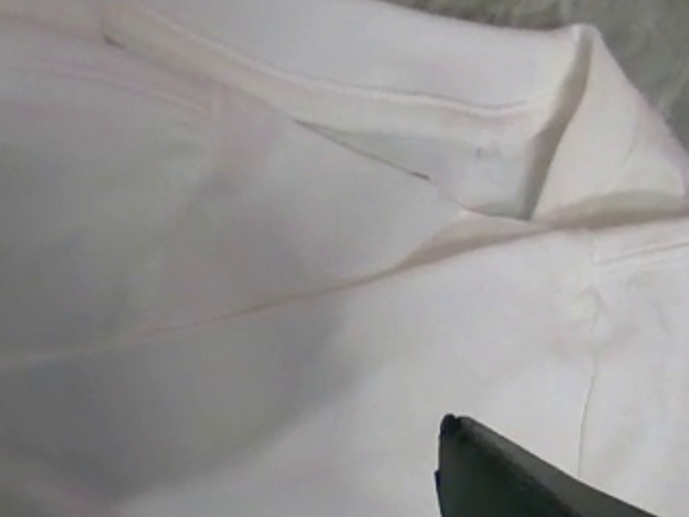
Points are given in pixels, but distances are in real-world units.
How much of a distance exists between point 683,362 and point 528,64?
3.68 inches

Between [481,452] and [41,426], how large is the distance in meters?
0.084

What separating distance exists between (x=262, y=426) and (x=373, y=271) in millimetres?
45

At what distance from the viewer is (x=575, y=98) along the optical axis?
0.774 feet

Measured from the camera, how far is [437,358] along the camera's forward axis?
0.205 metres

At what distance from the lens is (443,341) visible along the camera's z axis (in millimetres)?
205

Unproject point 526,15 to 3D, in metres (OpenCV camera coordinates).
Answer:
(0.047, -0.064, 0.236)

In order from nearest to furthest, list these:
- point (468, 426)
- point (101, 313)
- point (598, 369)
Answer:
point (468, 426) < point (101, 313) < point (598, 369)

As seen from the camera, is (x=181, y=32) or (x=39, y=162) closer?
(x=39, y=162)

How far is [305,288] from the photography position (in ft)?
0.616

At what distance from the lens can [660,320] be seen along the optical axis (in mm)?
241

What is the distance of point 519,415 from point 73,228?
4.94 inches

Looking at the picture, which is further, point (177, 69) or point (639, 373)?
point (639, 373)

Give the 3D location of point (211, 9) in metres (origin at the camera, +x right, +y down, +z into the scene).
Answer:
(-0.028, -0.052, 0.176)

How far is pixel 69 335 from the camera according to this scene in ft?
0.514

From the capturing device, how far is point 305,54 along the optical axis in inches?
7.52

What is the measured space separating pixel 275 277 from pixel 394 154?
4.7 cm

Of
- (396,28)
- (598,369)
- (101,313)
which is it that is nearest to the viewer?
(101,313)

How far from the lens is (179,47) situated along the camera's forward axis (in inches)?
6.76

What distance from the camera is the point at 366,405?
0.635ft

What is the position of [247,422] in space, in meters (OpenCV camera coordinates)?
(-0.021, 0.035, 0.177)

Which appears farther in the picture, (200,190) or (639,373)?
(639,373)

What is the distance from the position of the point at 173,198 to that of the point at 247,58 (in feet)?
0.120
